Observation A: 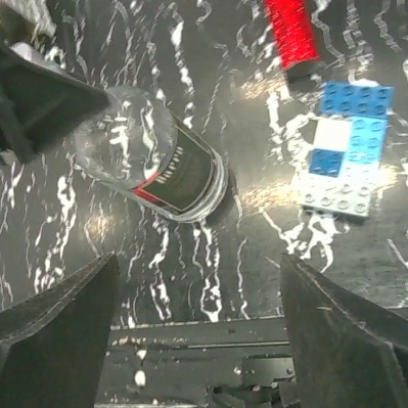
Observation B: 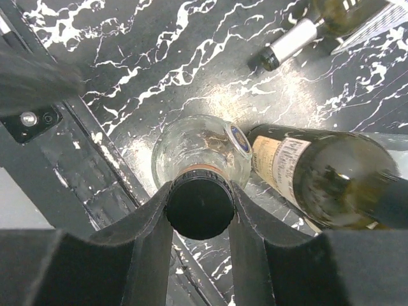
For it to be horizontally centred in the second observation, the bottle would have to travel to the left.
